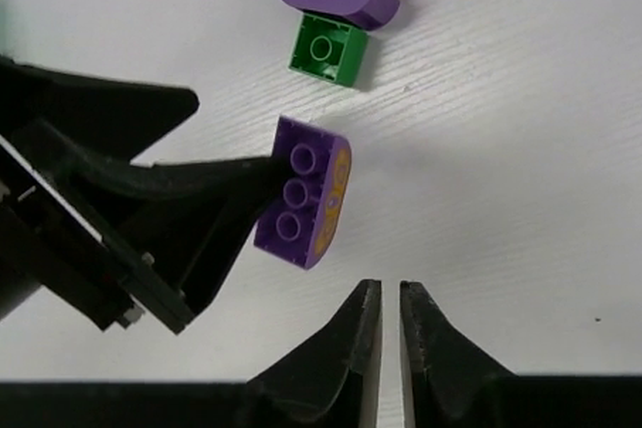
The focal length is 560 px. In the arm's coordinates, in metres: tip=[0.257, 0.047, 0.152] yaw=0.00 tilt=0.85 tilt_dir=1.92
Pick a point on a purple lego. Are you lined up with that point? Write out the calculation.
Purple lego: at (298, 224)
Where the gripper would land if lowered straight down: (504, 234)
Gap right in the image: about -0.070 m
Gap up in the image: about 0.011 m
Image right, in the arm's axes = (cos(yaw), sin(yaw)) = (cos(0.00), sin(0.00)) = (1.000, 0.000)
Image up, in the arm's axes = (-sin(yaw), cos(yaw)) = (0.000, 1.000)
Move = gap right * image right + gap up * image up = -0.070 * (1.000, 0.000) + 0.011 * (0.000, 1.000) = (-0.070, 0.011) m
Goal = tip + move = (0.257, 0.047) + (-0.070, 0.011) = (0.187, 0.058) m
Length of the move = sqrt((-0.070)^2 + 0.011^2) = 0.071 m
Lined up (within 0.02 m)? 0.071 >= 0.02, so no
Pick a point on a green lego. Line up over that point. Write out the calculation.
Green lego: at (329, 50)
Where the gripper would land if lowered straight down: (504, 234)
Gap right in the image: about -0.089 m
Gap up in the image: about 0.098 m
Image right, in the arm's axes = (cos(yaw), sin(yaw)) = (cos(0.00), sin(0.00)) = (1.000, 0.000)
Image up, in the arm's axes = (-sin(yaw), cos(yaw)) = (0.000, 1.000)
Move = gap right * image right + gap up * image up = -0.089 * (1.000, 0.000) + 0.098 * (0.000, 1.000) = (-0.089, 0.098) m
Goal = tip + move = (0.257, 0.047) + (-0.089, 0.098) = (0.168, 0.145) m
Length of the move = sqrt((-0.089)^2 + 0.098^2) = 0.132 m
Lined up already (within 0.02 m)? 0.132 >= 0.02, so no
